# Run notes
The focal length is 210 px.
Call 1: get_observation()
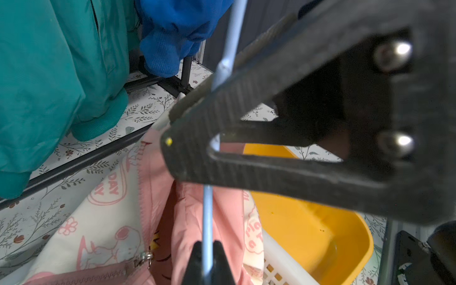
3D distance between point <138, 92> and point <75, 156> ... 24.5cm
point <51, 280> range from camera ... 15.8cm
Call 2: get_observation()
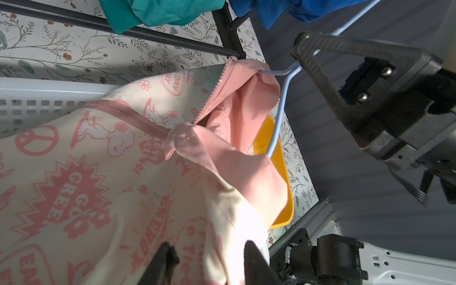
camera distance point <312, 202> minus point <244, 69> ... 44.6cm
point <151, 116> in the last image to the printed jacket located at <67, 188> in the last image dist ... 10.4cm
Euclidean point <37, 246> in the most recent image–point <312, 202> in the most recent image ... 67.6cm
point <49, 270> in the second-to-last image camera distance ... 16.0cm
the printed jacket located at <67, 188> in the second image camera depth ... 16.4cm
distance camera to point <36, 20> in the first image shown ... 11.1cm
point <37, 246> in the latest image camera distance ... 13.2cm
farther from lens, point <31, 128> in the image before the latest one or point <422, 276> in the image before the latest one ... Point <422, 276> in the image before the latest one
